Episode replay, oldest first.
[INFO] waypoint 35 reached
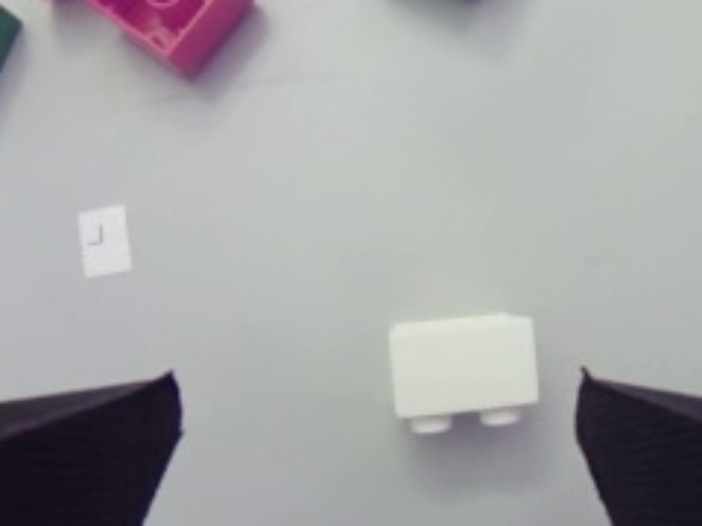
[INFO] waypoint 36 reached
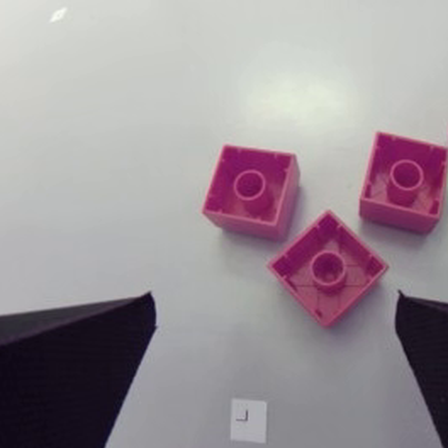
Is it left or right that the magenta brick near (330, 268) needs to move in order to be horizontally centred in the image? left
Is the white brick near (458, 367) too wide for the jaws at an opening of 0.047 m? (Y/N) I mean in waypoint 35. N.
